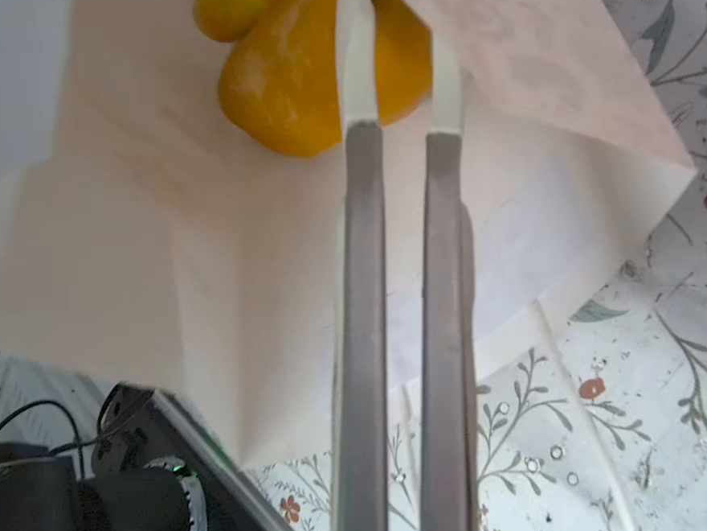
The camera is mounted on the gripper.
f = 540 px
Prompt: Tell me how far into the scene the spot at pixel (665,527) sits, measured from the camera. Tell me briefly.
Response: The depth is 7.7 inches.

Prompt: Quick one: depth of the spot at pixel (655,356)? Tell me briefly.
Response: The depth is 8.1 inches.

Prompt: How far back from the lens is the spot at pixel (620,445)? Tell me briefly.
Response: The spot at pixel (620,445) sits about 8.3 inches away.

Prompt: Is it more than 13 inches from the camera to the spot at pixel (606,440)? Answer yes or no.
Response: no

Prompt: What's the camera's distance to the spot at pixel (618,439)? Tell me briefly.
Response: Somewhere near 8.3 inches.

Prompt: Can you tell if the spot at pixel (672,298) is more than 3 inches away from the camera? Answer yes or no.
Response: yes

Prompt: depth of the spot at pixel (655,323)
Tell me briefly.
Response: 8.2 inches.

